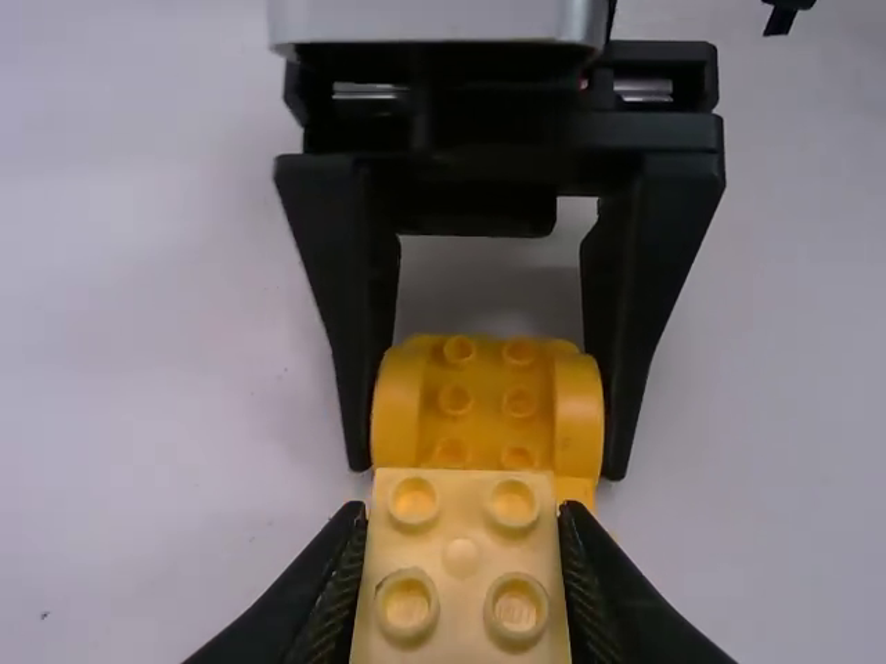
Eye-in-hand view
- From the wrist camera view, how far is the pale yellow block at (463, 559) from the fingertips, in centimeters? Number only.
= 0.5
